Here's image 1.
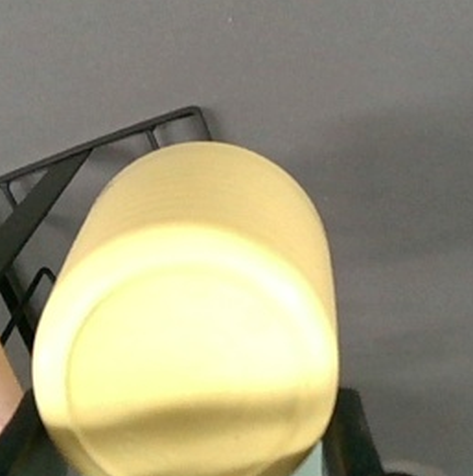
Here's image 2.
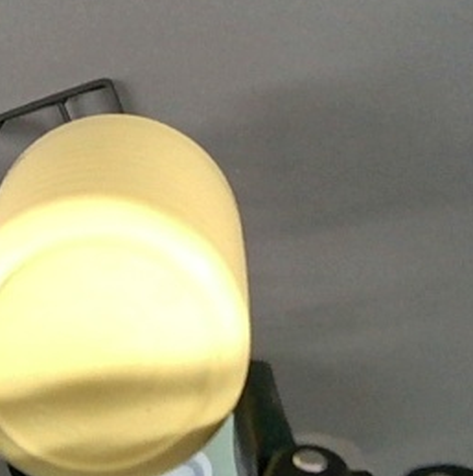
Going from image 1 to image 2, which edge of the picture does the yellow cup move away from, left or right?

Right

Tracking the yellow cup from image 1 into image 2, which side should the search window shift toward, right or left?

Left

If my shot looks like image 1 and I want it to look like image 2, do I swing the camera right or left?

Right

